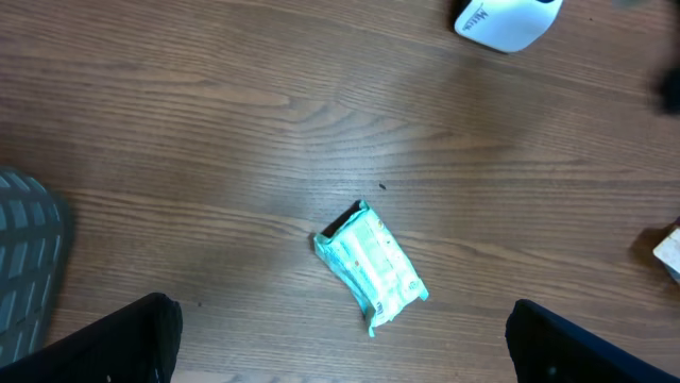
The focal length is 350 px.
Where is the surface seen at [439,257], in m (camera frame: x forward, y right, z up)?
(0.385, 0.108, -0.073)

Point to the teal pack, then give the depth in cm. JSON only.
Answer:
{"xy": [372, 265], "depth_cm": 34.1}

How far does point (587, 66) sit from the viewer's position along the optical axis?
429mm

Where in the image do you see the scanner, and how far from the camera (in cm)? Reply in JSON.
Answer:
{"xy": [507, 17], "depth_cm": 34.8}

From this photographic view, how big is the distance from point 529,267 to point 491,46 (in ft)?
0.862

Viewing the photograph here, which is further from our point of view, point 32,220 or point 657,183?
point 657,183

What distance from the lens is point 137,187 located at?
326 millimetres

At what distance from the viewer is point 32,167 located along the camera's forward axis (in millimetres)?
309

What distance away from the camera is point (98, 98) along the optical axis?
320mm

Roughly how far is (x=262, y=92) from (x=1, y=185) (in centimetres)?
21.5

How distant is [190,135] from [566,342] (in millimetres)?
339

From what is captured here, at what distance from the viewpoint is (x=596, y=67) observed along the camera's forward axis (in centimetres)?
43.1

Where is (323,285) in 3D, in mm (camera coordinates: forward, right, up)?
(359, -19, -96)

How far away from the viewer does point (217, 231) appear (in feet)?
1.114

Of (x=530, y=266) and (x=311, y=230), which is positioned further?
(x=530, y=266)

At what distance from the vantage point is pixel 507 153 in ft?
1.326

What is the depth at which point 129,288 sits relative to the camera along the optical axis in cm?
32.4

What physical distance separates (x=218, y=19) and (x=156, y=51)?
2.65 inches

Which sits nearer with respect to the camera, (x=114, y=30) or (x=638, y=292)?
(x=114, y=30)
